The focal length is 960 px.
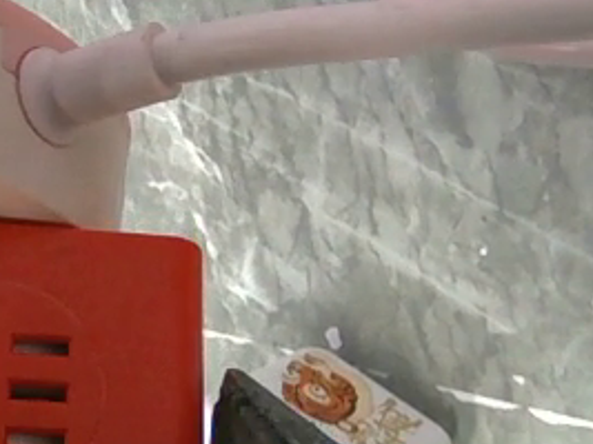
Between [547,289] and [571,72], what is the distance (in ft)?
0.185

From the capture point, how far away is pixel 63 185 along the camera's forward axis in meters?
0.126

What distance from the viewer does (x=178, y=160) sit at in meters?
0.351

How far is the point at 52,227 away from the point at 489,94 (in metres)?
0.174

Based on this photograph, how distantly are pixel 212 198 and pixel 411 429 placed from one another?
108 mm

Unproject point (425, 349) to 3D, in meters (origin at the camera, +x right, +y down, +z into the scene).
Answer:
(0.036, 0.038, 0.302)

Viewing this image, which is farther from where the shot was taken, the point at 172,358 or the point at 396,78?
the point at 396,78

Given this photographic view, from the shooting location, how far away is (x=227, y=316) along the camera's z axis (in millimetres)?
349

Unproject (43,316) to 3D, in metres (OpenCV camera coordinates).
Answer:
(-0.032, 0.012, 0.120)

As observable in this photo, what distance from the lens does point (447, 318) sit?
0.295 m

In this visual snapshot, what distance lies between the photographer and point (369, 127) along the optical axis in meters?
0.301

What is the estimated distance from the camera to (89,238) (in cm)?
12.7

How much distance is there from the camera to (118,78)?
0.407ft

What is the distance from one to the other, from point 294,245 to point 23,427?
0.214 m

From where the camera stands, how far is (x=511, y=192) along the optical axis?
0.910 ft

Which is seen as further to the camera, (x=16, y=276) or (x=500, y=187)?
(x=500, y=187)

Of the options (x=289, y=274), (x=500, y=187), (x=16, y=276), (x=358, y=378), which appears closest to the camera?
(x=16, y=276)

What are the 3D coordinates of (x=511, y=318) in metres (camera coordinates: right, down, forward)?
(0.056, 0.027, 0.283)

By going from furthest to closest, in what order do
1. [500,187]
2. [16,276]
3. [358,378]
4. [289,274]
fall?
[289,274] → [358,378] → [500,187] → [16,276]

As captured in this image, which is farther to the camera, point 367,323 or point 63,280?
point 367,323

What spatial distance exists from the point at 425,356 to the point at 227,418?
0.175 metres

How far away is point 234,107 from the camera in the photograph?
0.331 metres

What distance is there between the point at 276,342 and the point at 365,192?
6.6cm
